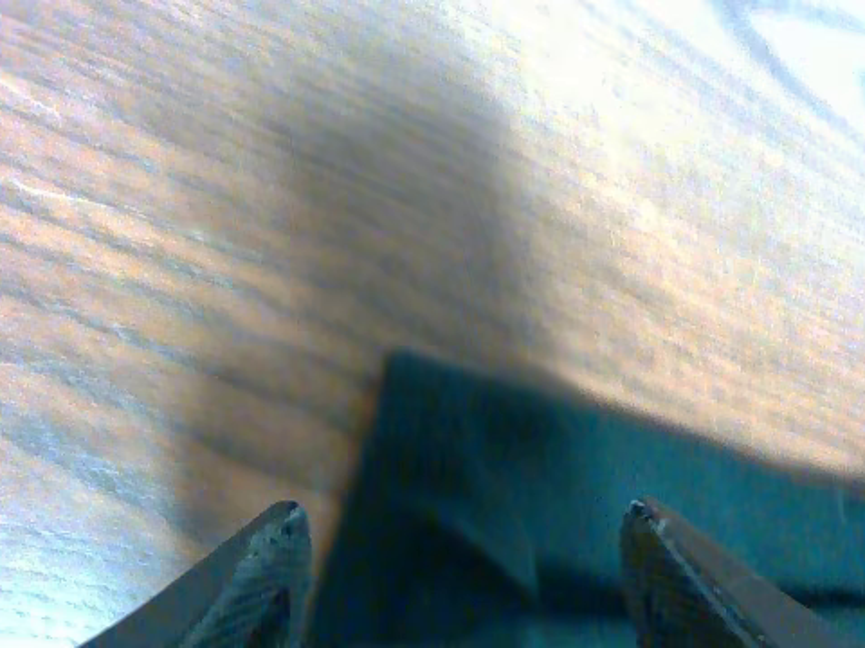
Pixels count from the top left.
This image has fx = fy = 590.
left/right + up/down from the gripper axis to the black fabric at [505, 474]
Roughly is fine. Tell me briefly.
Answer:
Shift 11mm right and 38mm down.
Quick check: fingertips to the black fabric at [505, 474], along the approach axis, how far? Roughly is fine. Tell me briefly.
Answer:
58mm.
